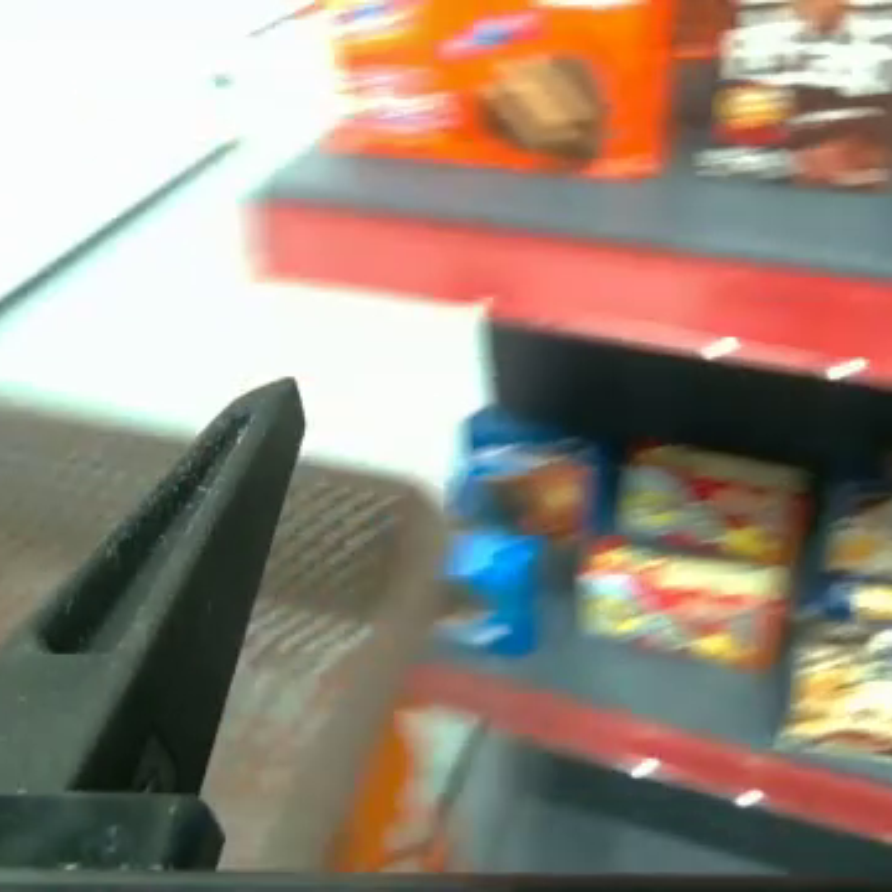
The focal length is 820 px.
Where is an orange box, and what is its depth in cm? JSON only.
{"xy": [516, 85], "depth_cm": 38.0}
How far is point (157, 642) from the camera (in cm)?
7.9
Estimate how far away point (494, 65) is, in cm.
37.6
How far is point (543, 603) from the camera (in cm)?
68.5
